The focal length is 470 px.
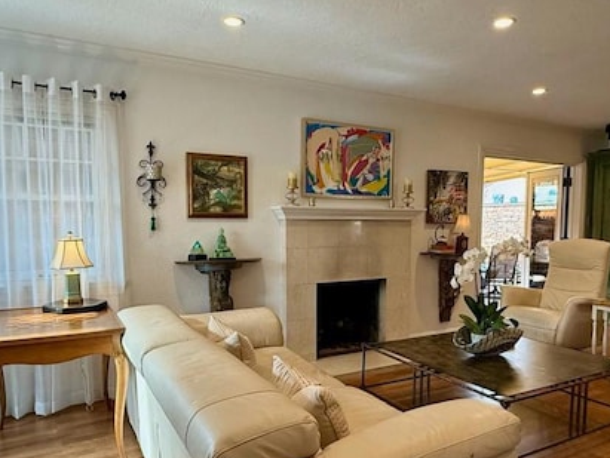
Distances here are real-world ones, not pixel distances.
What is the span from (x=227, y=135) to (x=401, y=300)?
2194 millimetres

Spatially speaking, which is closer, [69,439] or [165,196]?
[69,439]

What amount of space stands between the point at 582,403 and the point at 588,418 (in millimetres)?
249

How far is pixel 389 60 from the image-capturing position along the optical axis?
11.4ft

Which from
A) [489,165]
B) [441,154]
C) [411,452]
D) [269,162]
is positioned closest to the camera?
[411,452]

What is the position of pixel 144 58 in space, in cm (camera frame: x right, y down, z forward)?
(-113, -120, 349)

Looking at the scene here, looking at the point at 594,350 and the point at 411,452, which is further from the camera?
the point at 594,350

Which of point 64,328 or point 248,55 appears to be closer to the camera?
point 64,328

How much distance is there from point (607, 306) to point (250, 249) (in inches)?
117

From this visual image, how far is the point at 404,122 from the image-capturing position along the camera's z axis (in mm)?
4600

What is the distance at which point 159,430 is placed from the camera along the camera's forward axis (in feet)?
6.22

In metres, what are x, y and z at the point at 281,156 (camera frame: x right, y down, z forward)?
(-0.19, -0.61, 4.03)

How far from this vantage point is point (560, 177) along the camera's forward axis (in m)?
6.13

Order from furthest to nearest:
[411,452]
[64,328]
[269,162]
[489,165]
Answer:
[489,165] → [269,162] → [64,328] → [411,452]

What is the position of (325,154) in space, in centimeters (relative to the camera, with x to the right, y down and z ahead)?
(19, -65, 421)

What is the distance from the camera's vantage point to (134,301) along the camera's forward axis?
3553 millimetres

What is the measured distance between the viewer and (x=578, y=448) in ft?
8.26

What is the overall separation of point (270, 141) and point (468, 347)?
2271 millimetres

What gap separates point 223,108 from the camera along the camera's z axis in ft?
12.5

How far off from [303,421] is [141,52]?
305cm

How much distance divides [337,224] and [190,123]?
57.5 inches

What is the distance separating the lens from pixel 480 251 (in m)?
2.92

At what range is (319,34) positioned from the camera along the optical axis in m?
3.04
